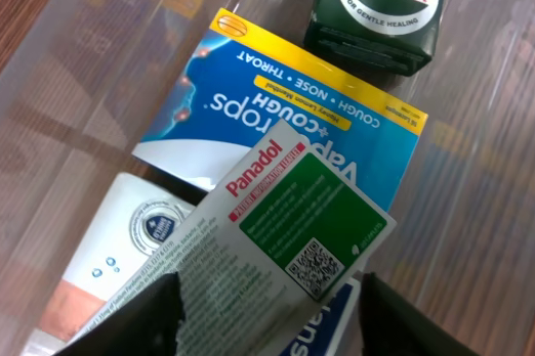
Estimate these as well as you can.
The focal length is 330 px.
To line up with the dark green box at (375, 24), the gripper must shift right.
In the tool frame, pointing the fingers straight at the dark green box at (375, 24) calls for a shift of 51mm right and 66mm up.
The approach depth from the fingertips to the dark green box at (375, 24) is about 105mm.
